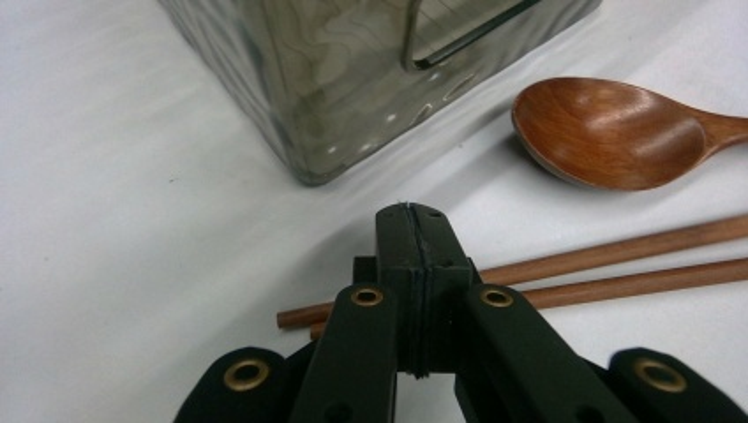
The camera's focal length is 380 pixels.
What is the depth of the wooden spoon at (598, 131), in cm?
12.4
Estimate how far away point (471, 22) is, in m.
0.105
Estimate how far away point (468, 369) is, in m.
0.071
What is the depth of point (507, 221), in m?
0.123
